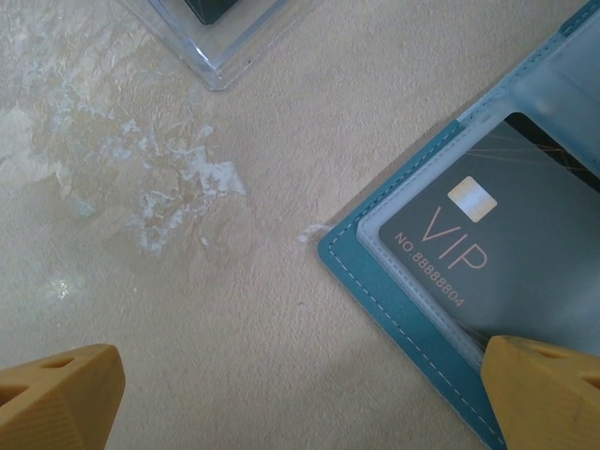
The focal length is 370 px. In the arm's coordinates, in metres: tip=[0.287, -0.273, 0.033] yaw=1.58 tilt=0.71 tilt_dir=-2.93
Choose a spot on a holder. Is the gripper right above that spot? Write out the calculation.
Holder: at (361, 262)
Going straight down, the gripper lands at: (309, 349)
Gap right in the image ≈ 0.016 m
Gap up in the image ≈ 0.026 m
Image right, in the arm's axes = (cos(yaw), sin(yaw)) = (cos(1.58), sin(1.58)) = (-0.009, 1.000)
Image up, in the arm's axes = (-sin(yaw), cos(yaw)) = (-1.000, -0.009)
Move = gap right · image right + gap up · image up = 0.016 · (-0.009, 1.000) + 0.026 · (-1.000, -0.009) = (-0.026, 0.016) m
New position = tip + move = (0.287, -0.273) + (-0.026, 0.016) = (0.261, -0.257) m
Distance to move = √((-0.026)² + 0.016²) = 0.031 m
Lined up (within 0.02 m)? 0.031 ≥ 0.02, so no
